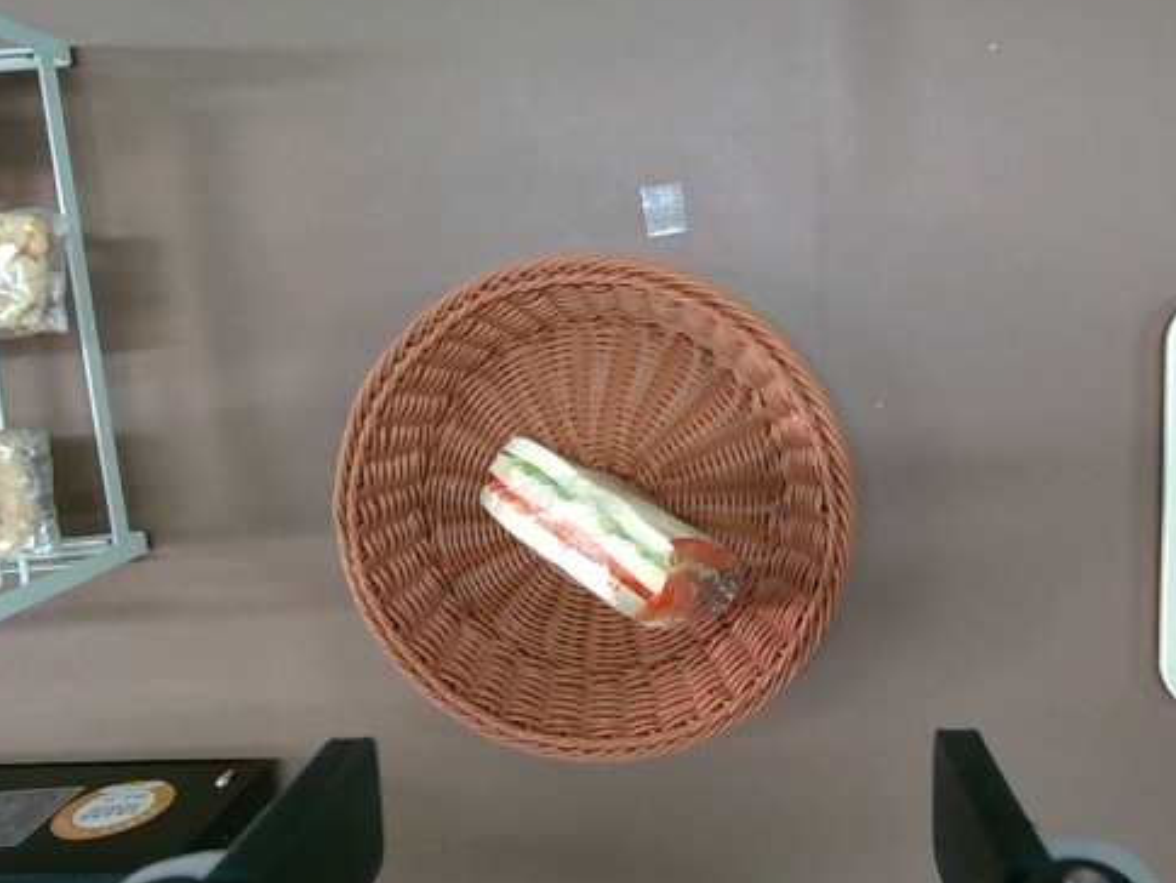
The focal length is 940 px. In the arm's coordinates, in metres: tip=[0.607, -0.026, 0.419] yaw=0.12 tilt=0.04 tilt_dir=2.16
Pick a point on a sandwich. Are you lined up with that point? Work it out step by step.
Sandwich: at (604, 532)
Spot straight below the gripper: (709, 401)
Gap right in the picture ~ -0.053 m
Gap up in the picture ~ -0.055 m
Picture right, in the arm's axes = (cos(yaw), sin(yaw)) = (cos(0.12), sin(0.12)) = (0.993, 0.120)
Picture up, in the arm's axes = (-sin(yaw), cos(yaw)) = (-0.120, 0.993)
Move = gap right * picture right + gap up * picture up = -0.053 * (0.993, 0.120) + (-0.055) * (-0.120, 0.993) = (-0.046, -0.061) m
New position = tip + move = (0.607, -0.026) + (-0.046, -0.061) = (0.561, -0.087) m
Length of the move = sqrt((-0.046)**2 + (-0.061)**2) = 0.076 m
Lined up (within 0.02 m)? 0.076 >= 0.02, so no
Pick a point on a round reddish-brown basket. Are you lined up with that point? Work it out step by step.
Round reddish-brown basket: at (423, 607)
Spot straight below the gripper: (709, 401)
Gap right in the picture ~ -0.174 m
Gap up in the picture ~ -0.119 m
Picture right, in the arm's axes = (cos(yaw), sin(yaw)) = (cos(0.12), sin(0.12)) = (0.993, 0.120)
Picture up, in the arm's axes = (-sin(yaw), cos(yaw)) = (-0.120, 0.993)
Move = gap right * picture right + gap up * picture up = -0.174 * (0.993, 0.120) + (-0.119) * (-0.120, 0.993) = (-0.159, -0.139) m
New position = tip + move = (0.607, -0.026) + (-0.159, -0.139) = (0.448, -0.165) m
Length of the move = sqrt((-0.159)**2 + (-0.139)**2) = 0.211 m
Lined up (within 0.02 m)? 0.211 >= 0.02, so no
